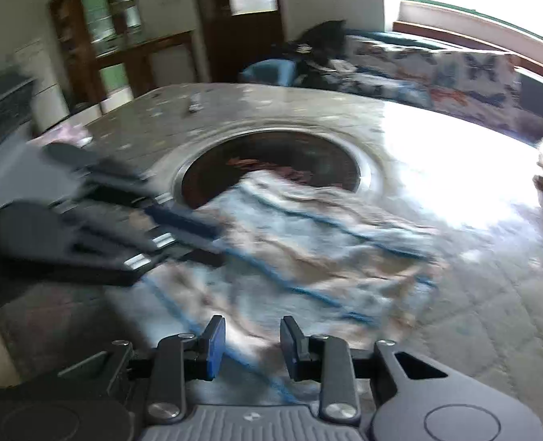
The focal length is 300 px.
Please report the distance between the lens and pixel (183, 14).
Its depth is about 229.4cm.
How far does the towel located at (312, 245) lie from the point of view of this shot?
Estimated at 23.3cm.
What's the camera depth reading for pixel (156, 43)?
It's roughly 226.4cm from the lens.
Range to pixel (336, 238)?
Estimated at 23.7cm.
